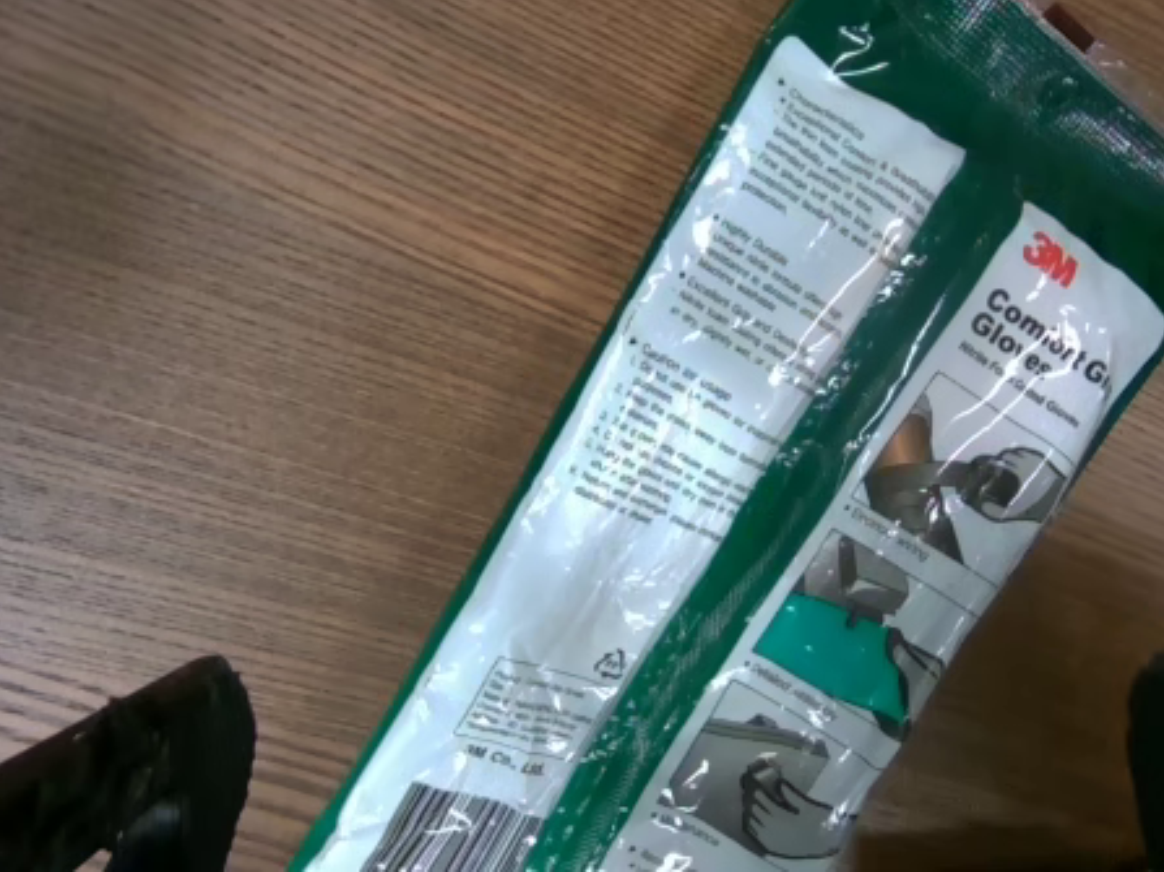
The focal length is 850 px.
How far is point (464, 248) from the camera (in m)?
0.196
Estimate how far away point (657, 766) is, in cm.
21.7
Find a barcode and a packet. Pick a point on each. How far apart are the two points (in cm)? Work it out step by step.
Barcode: at (457, 831), depth: about 20.5 cm
Packet: at (925, 272), depth: about 20.3 cm
Gap in the image plane: about 17.7 cm
Depth gap = 20.5 - 20.3 = 0.2 cm
Straight-line distance = sqrt(gap in the image plane^2 + depth gap^2) = sqrt(17.7^2 + 0.2^2) = 17.7 cm
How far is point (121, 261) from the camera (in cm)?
18.3
